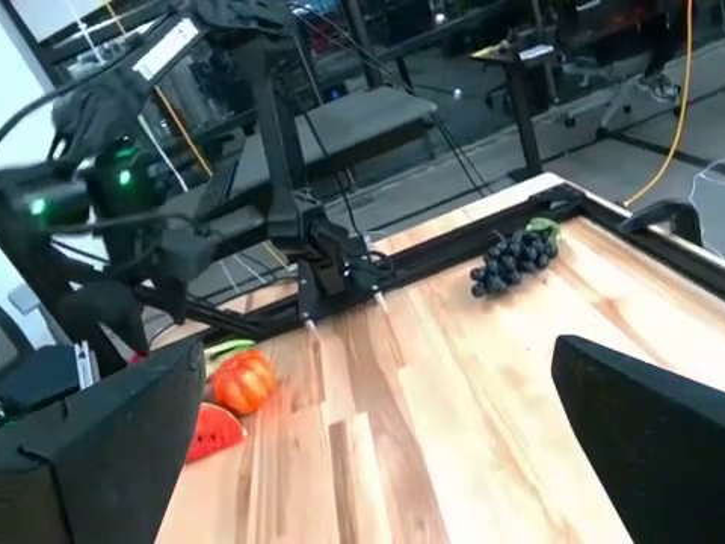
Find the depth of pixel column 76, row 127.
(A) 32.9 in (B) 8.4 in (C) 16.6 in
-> C
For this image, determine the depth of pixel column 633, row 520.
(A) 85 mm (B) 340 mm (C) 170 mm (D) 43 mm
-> A
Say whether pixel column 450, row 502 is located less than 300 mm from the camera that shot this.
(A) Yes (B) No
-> B
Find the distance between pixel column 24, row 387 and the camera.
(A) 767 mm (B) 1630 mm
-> B
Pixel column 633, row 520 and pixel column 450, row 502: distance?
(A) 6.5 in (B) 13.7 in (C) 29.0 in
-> B
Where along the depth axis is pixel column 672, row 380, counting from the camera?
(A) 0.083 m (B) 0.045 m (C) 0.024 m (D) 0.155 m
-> A
